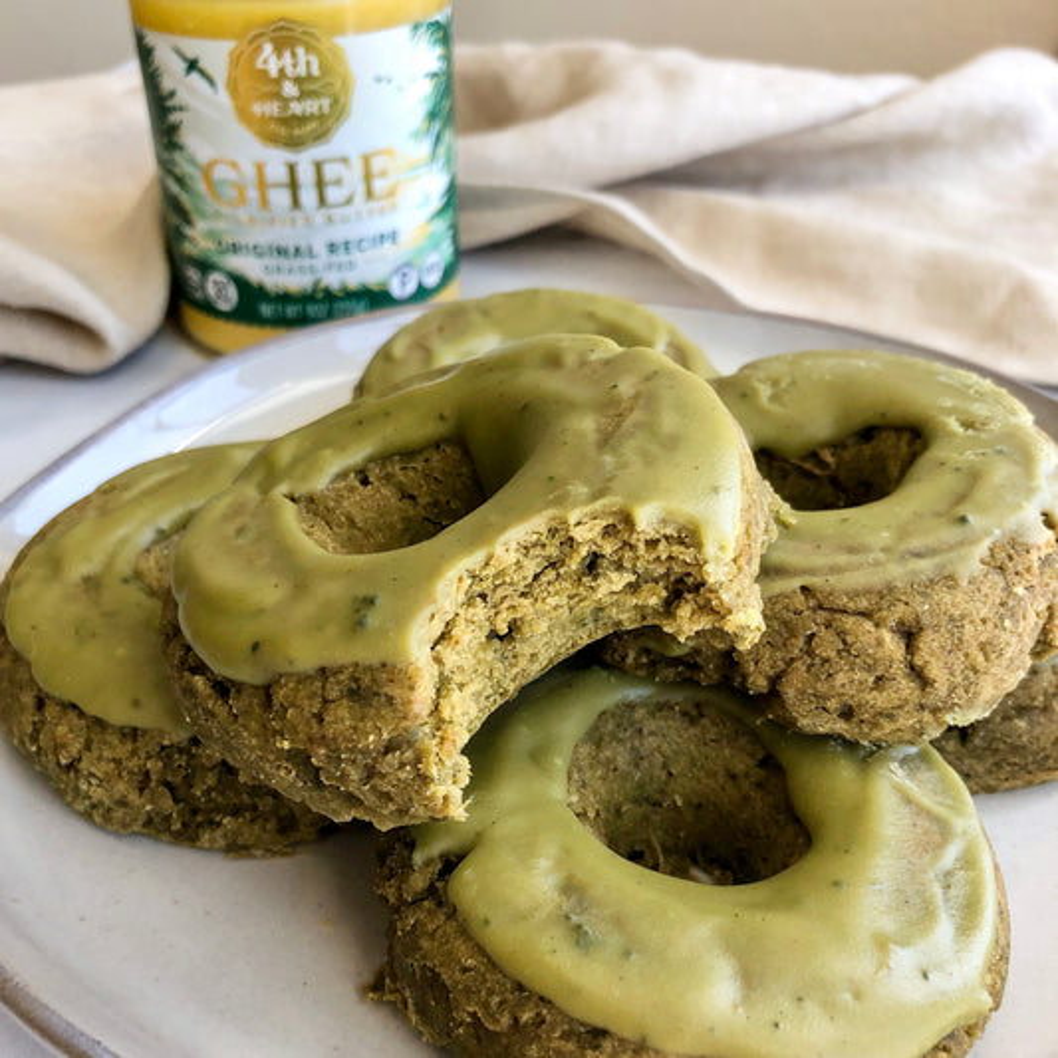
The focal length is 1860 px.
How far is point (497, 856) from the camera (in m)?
0.238
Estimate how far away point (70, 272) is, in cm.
38.3
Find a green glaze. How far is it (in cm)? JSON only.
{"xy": [523, 467], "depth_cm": 24.6}
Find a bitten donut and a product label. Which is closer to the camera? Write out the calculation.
Bitten donut: pixel (455, 580), depth ≈ 23.4 cm
Product label: pixel (304, 167), depth ≈ 34.1 cm
Compare the depths: 23.4 < 34.1
Closer: bitten donut
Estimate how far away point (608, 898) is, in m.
0.232
